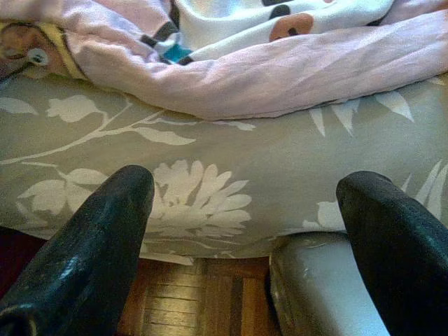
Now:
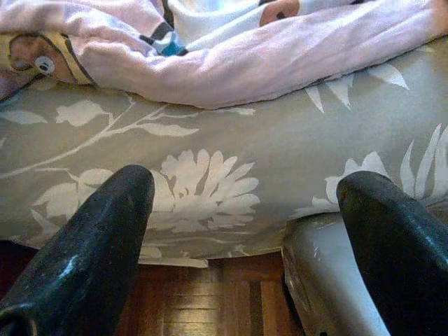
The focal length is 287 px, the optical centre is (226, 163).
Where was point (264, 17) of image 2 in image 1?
[275, 31]
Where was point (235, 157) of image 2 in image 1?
[230, 173]
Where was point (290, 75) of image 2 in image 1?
[295, 95]
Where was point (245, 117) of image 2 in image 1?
[244, 132]
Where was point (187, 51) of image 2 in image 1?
[191, 60]
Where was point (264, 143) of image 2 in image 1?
[261, 161]
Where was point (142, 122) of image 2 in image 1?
[138, 125]
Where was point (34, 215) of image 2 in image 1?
[19, 207]
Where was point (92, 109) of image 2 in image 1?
[86, 106]
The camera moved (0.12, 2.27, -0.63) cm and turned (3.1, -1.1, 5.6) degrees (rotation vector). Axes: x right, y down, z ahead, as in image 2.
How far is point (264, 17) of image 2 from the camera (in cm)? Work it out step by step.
In image 1: (275, 31)
Lens distortion: small
Without the rotation = (275, 31) rotated by (-3.1, 1.1, -5.6) degrees = (267, 45)
Parallax in y = 45 - 17 = 28 px
Pixels from centre = 45 - 163 = -118 px
Depth = (focal length * move down - pixels from centre * move ahead) / parallax = (287 * 2.27 - (-118) * (-0.63)) / 28 = (651.49 - 74.34) / 28 = 577.15 / 28 = 20.6 cm
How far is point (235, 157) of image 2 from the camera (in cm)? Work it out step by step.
In image 1: (230, 173)
Lens distortion: small
Without the rotation = (230, 173) rotated by (-3.1, 1.1, -5.6) degrees = (237, 188)
Parallax in y = 188 - 157 = 31 px
Pixels from centre = 188 - 163 = 25 px
Depth = (focal length * move down - pixels from centre * move ahead) / parallax = (287 * 2.27 - 25 * (-0.63)) / 31 = (651.49 - (-15.75)) / 31 = 667.24 / 31 = 21.5 cm
